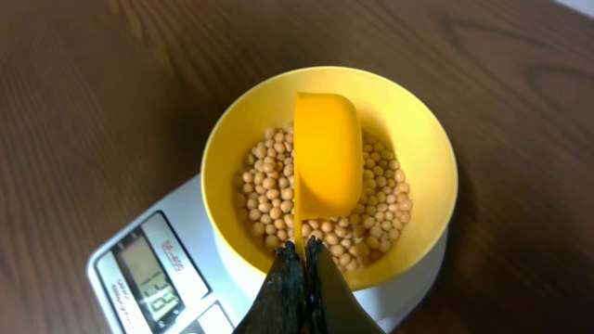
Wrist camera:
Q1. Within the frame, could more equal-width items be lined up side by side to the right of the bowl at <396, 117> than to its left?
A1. no

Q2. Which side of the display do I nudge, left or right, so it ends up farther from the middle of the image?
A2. right

